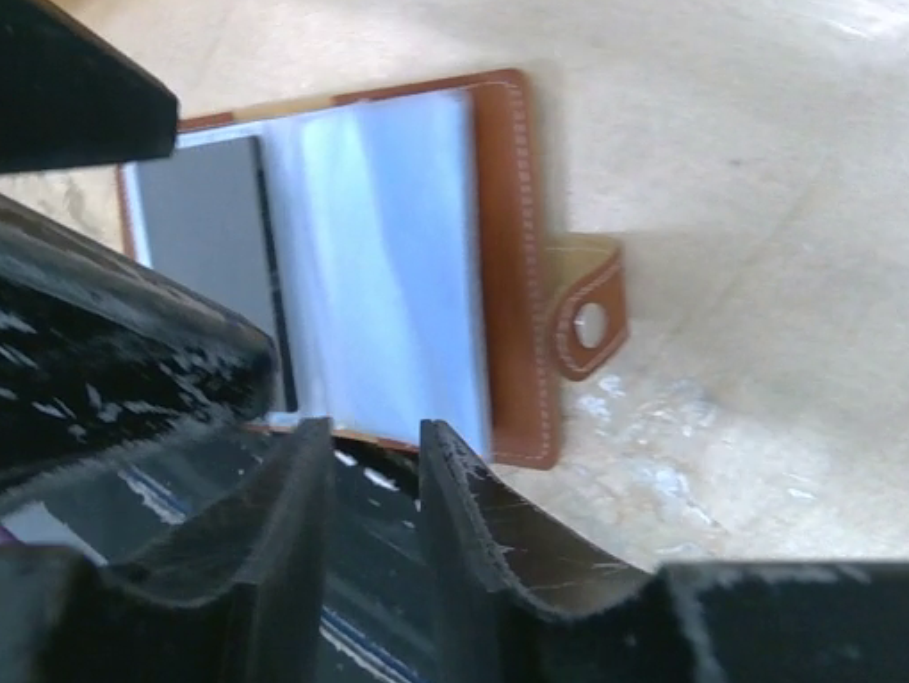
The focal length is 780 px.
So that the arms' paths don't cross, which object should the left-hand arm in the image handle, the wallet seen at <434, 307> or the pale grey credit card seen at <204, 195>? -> The pale grey credit card
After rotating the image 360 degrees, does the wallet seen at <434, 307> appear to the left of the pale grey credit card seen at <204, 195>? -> No
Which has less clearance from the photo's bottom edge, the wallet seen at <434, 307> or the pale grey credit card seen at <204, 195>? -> The wallet
